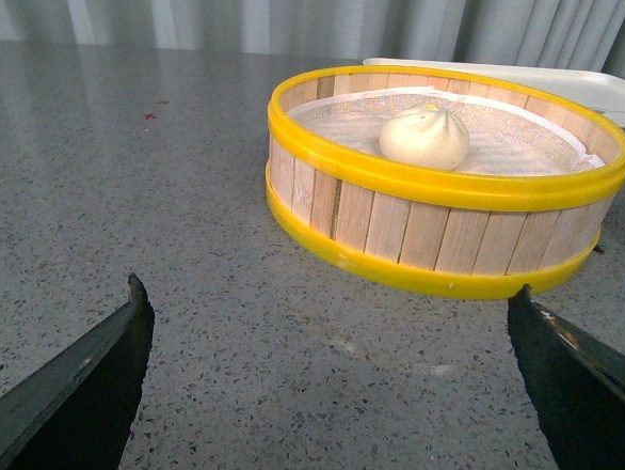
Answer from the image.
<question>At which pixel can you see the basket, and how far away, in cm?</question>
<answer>(438, 225), 19.8 cm</answer>
